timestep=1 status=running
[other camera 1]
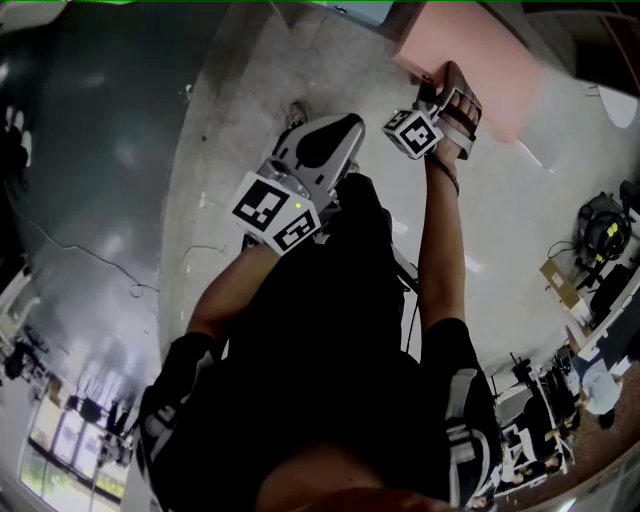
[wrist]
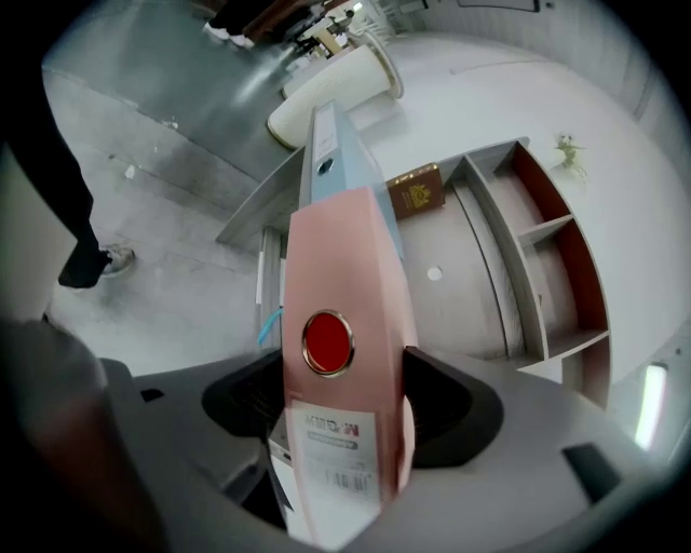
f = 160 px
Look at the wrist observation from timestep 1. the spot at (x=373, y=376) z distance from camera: 6.1cm
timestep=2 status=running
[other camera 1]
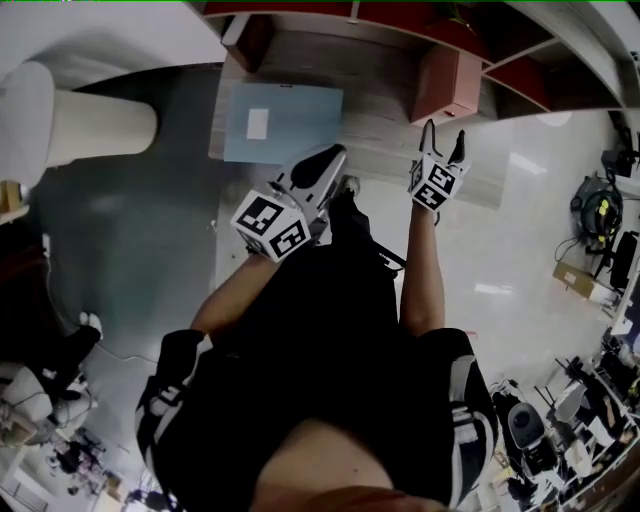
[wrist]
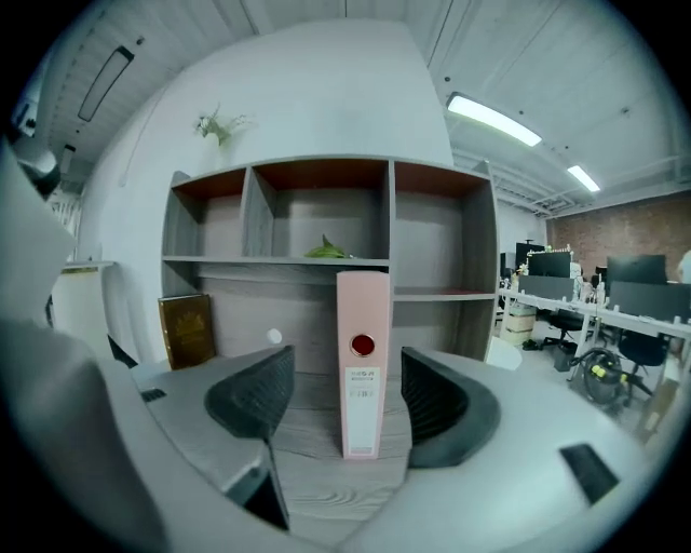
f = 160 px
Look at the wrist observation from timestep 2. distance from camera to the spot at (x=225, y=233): 43.2cm
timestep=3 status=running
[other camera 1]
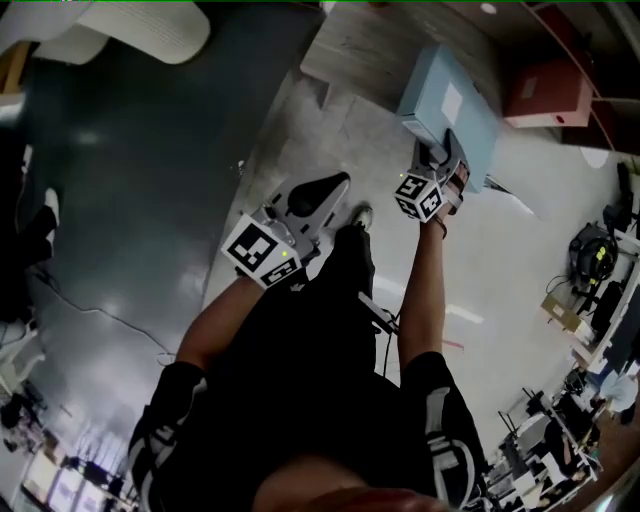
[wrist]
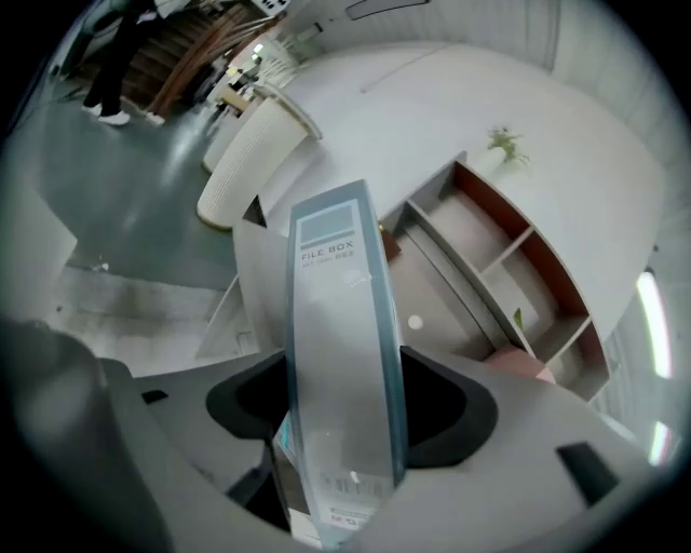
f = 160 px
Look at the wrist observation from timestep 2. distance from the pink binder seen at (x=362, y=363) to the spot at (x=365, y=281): 9.7cm
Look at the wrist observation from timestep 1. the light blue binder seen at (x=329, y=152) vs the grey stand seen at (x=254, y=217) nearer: the light blue binder
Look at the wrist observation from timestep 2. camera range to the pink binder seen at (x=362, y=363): 17.6cm
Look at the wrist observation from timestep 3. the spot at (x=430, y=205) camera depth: 54.0cm
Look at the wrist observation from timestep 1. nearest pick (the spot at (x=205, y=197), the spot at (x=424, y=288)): the spot at (x=424, y=288)
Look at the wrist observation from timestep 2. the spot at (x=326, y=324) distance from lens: 43.6cm
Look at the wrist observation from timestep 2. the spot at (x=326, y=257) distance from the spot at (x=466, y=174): 36.5cm
